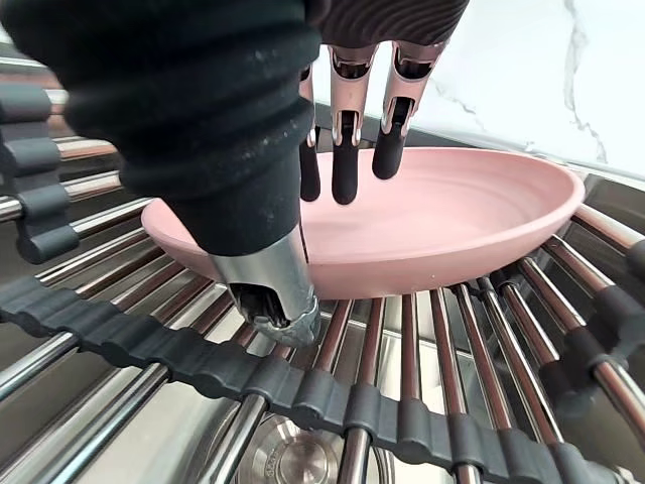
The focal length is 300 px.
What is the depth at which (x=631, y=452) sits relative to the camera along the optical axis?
153 mm

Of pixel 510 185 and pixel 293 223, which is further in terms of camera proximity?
pixel 510 185

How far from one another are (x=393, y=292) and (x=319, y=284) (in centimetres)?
2.5

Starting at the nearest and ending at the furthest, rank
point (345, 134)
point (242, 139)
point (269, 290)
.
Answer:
1. point (242, 139)
2. point (269, 290)
3. point (345, 134)

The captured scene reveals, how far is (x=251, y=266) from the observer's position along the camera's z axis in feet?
0.202

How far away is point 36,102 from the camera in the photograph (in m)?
0.096

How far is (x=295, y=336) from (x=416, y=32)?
0.266ft

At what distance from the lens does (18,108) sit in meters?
0.092

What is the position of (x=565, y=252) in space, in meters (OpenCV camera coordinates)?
(0.108, 0.000, 0.131)

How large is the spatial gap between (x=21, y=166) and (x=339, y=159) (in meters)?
0.133

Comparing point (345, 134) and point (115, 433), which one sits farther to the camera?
point (345, 134)

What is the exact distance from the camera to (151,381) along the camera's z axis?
0.082 metres

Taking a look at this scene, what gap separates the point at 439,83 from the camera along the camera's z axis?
0.355 meters

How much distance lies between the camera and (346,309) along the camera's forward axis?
0.111 m

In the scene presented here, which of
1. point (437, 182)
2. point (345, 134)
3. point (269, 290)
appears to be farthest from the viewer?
point (437, 182)

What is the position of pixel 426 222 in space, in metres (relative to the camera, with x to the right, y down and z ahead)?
(0.078, -0.022, 0.213)

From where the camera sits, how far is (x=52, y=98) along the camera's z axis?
103 millimetres

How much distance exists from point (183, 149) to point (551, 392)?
113 mm

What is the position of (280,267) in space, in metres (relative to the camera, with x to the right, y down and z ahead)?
(-0.007, 0.003, 0.064)

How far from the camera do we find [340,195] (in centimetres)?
16.7

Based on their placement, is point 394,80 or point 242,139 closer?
point 242,139

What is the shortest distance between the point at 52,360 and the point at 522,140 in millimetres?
438

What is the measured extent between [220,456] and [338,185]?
13.3 cm
